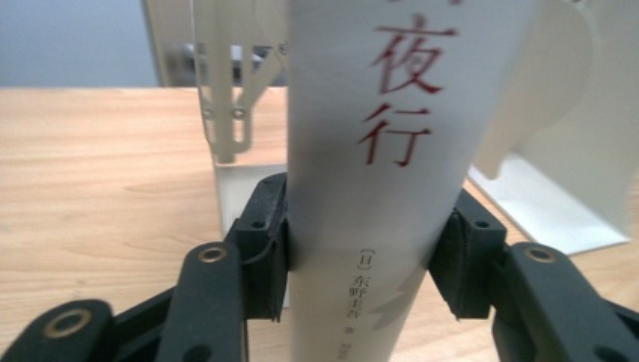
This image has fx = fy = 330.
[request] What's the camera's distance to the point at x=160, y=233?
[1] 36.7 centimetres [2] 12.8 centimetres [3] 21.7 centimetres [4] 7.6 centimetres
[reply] [3]
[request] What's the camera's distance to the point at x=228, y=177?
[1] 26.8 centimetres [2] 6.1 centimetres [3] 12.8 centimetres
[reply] [1]
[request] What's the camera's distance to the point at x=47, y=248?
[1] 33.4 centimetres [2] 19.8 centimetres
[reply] [2]
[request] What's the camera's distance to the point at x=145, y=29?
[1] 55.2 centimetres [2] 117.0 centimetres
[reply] [2]
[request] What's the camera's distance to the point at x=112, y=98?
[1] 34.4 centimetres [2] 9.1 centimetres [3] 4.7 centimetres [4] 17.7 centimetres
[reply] [1]
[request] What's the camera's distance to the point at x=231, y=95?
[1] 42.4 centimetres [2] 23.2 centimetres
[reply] [2]
